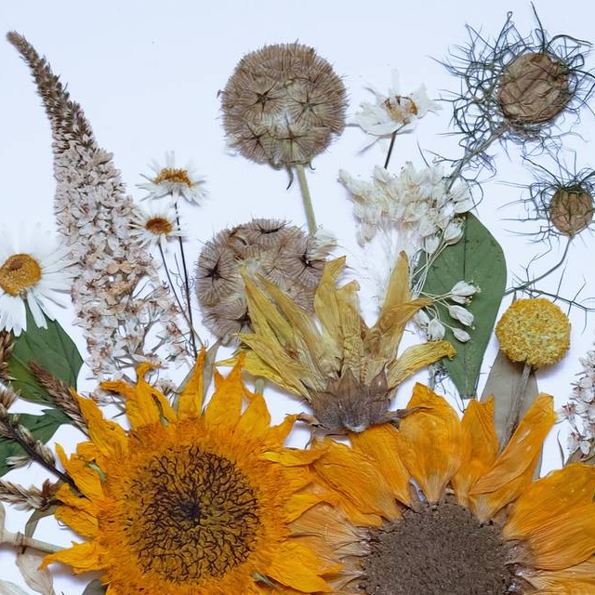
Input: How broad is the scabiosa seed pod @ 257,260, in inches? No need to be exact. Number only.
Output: 2
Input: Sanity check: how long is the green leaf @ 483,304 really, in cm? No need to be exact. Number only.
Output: 6
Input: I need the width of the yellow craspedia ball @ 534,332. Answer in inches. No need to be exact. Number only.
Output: 1
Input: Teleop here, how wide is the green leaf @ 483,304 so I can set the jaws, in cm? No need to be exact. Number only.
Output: 3
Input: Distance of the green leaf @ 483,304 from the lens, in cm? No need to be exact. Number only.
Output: 43
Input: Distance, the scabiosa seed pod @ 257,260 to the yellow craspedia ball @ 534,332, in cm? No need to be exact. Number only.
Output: 9
